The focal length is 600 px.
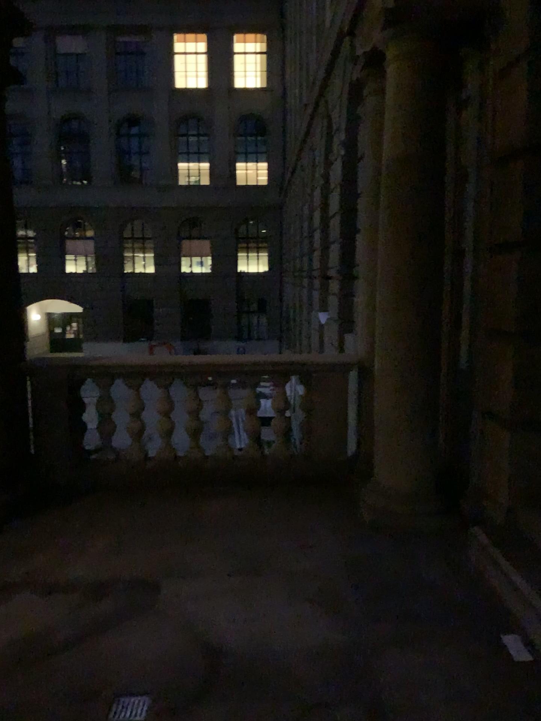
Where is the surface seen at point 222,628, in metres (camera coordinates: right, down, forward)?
(-0.22, 1.27, 2.77)

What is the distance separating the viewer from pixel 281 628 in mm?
2760

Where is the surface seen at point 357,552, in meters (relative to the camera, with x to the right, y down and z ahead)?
(0.52, 1.17, 3.51)

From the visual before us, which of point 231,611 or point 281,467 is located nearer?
point 231,611

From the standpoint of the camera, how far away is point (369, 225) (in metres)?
4.22

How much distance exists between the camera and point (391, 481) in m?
3.86

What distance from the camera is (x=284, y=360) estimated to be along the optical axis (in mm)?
4570

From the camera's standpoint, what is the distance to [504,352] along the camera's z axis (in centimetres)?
366

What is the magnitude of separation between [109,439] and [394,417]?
2196mm

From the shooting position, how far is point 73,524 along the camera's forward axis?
12.8 ft

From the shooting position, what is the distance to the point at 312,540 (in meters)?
3.66

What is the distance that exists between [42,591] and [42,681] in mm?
737

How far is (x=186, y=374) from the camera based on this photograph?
462 cm

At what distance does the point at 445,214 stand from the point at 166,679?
11.2 feet

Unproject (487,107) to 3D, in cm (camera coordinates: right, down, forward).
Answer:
(128, -144, 350)

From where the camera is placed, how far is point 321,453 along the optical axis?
4.61 metres

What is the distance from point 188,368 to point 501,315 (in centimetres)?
226

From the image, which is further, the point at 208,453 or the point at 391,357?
the point at 208,453

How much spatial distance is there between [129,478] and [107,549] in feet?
3.63

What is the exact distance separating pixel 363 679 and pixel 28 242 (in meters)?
3.73

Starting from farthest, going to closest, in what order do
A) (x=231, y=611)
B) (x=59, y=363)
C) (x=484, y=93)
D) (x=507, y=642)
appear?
(x=59, y=363)
(x=484, y=93)
(x=231, y=611)
(x=507, y=642)

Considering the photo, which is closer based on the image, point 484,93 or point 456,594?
point 456,594

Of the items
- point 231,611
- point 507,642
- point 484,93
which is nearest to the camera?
point 507,642
